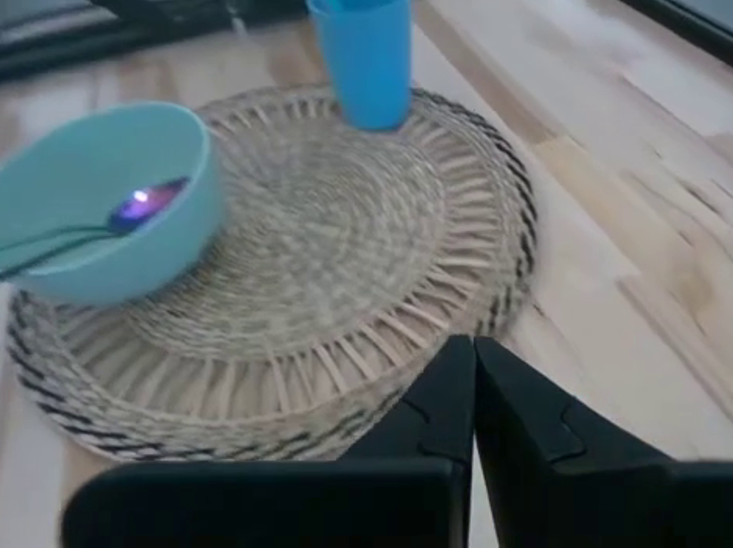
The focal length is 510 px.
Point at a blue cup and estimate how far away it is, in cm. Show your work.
Location: (364, 49)
Edges: (324, 57), (410, 57)
Span in pixels = 410 − 324 = 86 px
True span ≈ 6.8 cm
Depth = focal length × true span / span in pixels = 510 × 6.8 / 86 = 40.3 cm
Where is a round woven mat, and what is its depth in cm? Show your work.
Location: (314, 253)
Edges: (68, 435), (483, 118)
Span in pixels = √((483 − 68)² + (435 − 118)²) = 522 px
True span ≈ 37.0 cm
Depth = focal length × true span / span in pixels = 510 × 37.0 / 522 = 36.1 cm
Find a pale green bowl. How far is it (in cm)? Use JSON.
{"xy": [80, 205], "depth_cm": 35.7}
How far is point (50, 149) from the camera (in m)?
0.342
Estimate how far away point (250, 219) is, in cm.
38.2
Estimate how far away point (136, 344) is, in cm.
31.8
